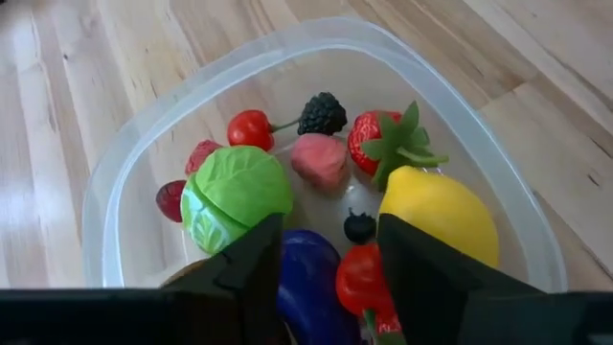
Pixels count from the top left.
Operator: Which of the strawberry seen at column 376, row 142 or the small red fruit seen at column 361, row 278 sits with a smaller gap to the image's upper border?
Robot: the strawberry
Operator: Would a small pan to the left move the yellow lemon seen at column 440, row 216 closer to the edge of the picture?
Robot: yes
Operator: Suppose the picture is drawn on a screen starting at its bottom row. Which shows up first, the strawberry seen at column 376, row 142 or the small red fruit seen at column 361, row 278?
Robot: the small red fruit
